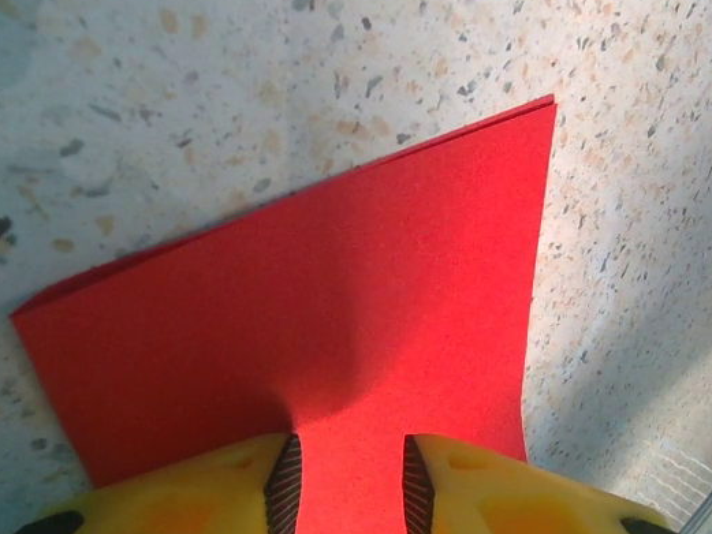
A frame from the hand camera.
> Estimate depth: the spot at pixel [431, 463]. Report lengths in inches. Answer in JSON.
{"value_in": 3.0}
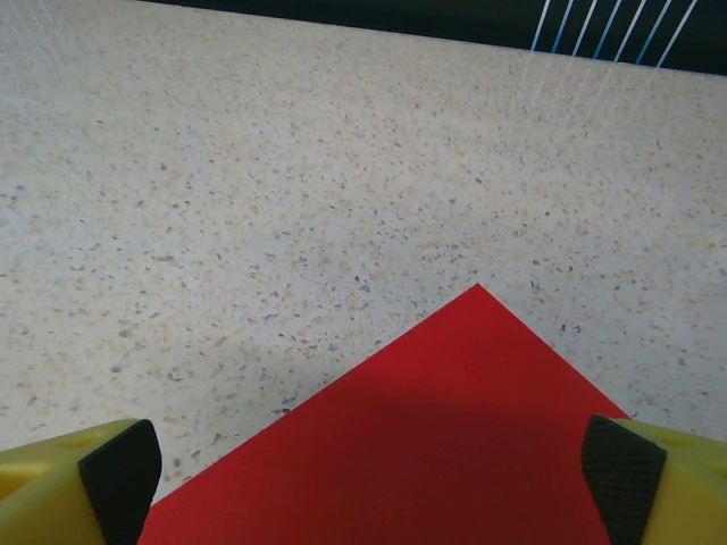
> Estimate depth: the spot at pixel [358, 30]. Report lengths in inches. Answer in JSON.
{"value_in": 15.4}
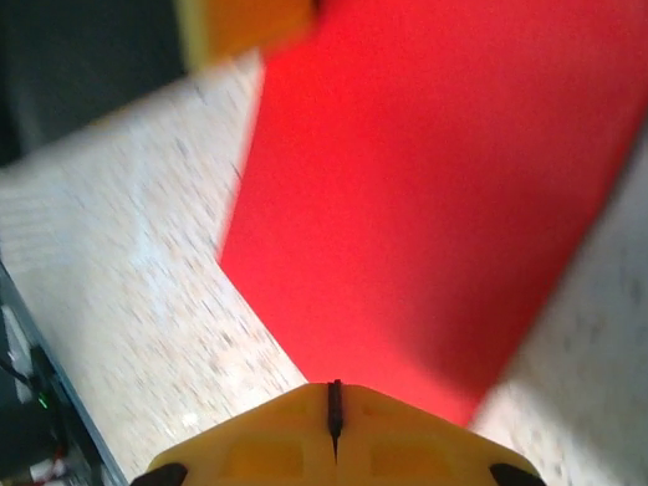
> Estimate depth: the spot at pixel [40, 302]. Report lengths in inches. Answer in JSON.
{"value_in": 18.8}
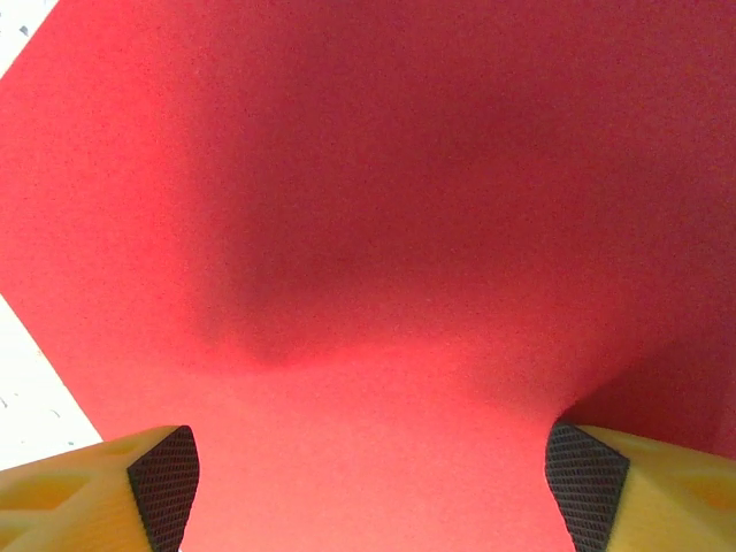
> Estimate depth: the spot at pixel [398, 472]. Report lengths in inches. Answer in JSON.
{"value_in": 4.1}
